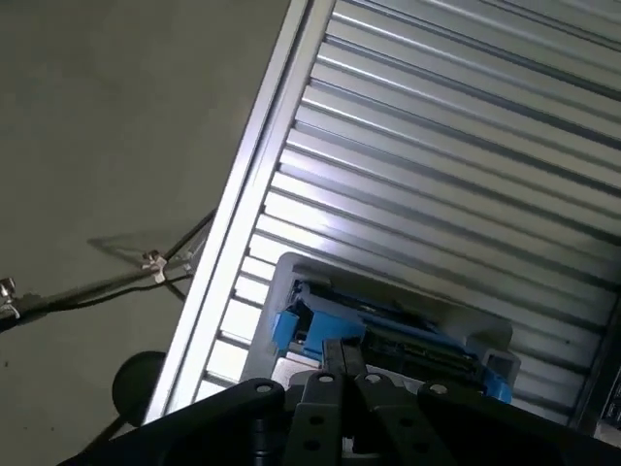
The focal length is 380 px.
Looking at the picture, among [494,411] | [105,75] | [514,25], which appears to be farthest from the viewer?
[105,75]

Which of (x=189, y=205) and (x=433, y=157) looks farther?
(x=189, y=205)

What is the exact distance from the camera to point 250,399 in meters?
0.09

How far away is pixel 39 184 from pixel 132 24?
1.862ft

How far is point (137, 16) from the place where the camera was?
115.1 centimetres

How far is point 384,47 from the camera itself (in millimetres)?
335

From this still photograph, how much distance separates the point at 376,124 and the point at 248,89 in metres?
0.93

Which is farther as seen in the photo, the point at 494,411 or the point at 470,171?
the point at 470,171

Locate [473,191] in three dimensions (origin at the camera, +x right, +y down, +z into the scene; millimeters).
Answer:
(143, -39, 337)

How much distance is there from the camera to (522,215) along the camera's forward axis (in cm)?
33.7

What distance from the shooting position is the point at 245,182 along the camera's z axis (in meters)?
0.34

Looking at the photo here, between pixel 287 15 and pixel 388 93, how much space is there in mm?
113

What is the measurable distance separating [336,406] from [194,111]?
120.5 centimetres

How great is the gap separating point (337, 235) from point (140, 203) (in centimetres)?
99.1

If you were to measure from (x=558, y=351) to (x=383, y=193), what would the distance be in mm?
214

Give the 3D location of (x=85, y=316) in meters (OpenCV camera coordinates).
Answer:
(-0.718, 0.259, 1.193)

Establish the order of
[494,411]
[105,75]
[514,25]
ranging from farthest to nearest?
[105,75], [514,25], [494,411]

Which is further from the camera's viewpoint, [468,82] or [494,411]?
[468,82]

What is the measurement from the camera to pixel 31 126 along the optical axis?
115.0cm

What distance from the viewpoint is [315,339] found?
0.18m

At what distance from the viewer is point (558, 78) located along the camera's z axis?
33.3 centimetres

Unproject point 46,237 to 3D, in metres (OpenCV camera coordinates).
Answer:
(-0.820, 0.007, 1.158)

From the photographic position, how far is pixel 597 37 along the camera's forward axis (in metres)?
0.33
